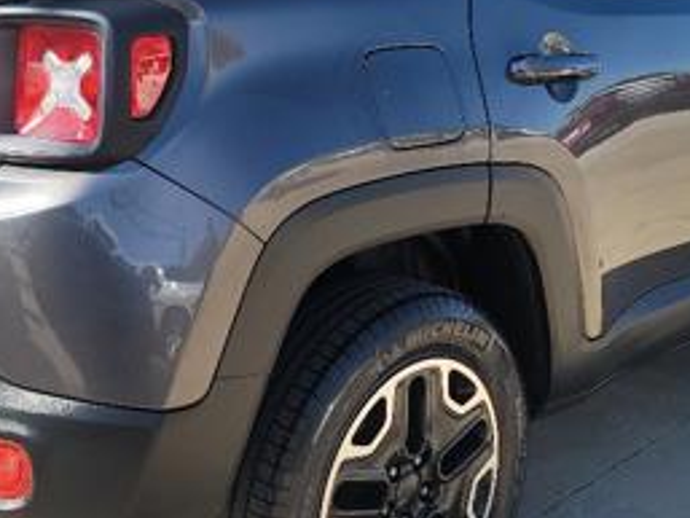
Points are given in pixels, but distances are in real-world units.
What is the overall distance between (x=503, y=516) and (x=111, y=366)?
1.10 m

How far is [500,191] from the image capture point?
245cm

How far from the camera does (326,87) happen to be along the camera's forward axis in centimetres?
211

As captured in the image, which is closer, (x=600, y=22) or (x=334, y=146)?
(x=334, y=146)

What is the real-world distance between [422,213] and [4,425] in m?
0.83

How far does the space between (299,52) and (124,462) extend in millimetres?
720

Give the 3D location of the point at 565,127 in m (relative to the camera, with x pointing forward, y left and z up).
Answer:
(2.60, -0.46, 0.27)

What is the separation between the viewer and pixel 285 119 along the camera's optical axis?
204cm

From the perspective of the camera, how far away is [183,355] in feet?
6.48

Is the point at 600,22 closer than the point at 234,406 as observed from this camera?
No

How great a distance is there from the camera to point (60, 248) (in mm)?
1889

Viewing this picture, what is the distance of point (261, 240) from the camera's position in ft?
6.65

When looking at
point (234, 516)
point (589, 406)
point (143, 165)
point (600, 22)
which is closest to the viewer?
point (143, 165)

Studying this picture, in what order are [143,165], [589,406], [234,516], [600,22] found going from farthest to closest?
[589,406] > [600,22] > [234,516] > [143,165]

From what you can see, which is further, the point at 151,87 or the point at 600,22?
the point at 600,22

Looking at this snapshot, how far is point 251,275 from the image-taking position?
203 centimetres

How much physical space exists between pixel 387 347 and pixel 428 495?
427 millimetres

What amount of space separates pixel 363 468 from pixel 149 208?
76 cm

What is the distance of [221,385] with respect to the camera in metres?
2.04

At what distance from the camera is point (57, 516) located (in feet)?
6.62

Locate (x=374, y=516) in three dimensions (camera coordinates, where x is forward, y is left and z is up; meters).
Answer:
(2.46, -0.06, -0.49)

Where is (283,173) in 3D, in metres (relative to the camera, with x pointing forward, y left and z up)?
(2.04, 0.10, 0.14)

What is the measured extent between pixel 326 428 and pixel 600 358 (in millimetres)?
918
